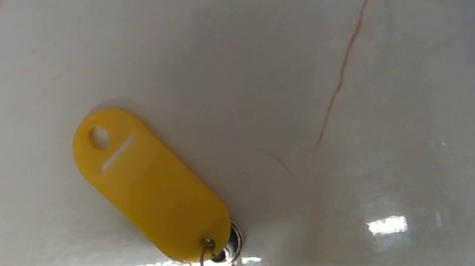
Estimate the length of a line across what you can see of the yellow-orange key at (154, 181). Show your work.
Actual size ≈ 2.1 cm
Edges: (123, 213), (178, 159)
Size in pixels = √((178 − 123)² + (213 − 159)²) = 77 px
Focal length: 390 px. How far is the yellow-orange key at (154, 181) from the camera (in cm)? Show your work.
Depth = focal length × actual size ÷ size in pixels = 390 × 2.1 ÷ 77 = 10.6 cm
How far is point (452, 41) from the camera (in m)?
0.084
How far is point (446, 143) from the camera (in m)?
0.091
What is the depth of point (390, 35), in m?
0.086
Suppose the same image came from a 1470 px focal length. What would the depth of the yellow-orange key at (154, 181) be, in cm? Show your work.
Depth = focal length × actual size ÷ size in pixels = 1470 × 2.1 ÷ 77 = 40.1 cm
